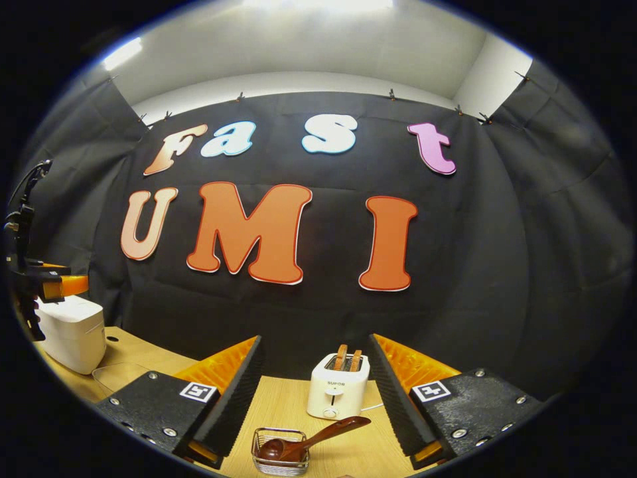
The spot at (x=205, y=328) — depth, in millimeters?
Depth: 564 millimeters.
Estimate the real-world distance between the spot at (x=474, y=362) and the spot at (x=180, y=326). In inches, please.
Roughly 40.5 inches in a straight line.
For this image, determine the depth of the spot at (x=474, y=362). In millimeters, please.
Looks like 456 millimeters.
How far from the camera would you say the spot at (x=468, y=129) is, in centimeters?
I'd estimate 77.8 centimeters.
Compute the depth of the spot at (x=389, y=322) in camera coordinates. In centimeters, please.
Close to 57.8 centimeters.
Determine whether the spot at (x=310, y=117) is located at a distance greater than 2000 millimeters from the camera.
no
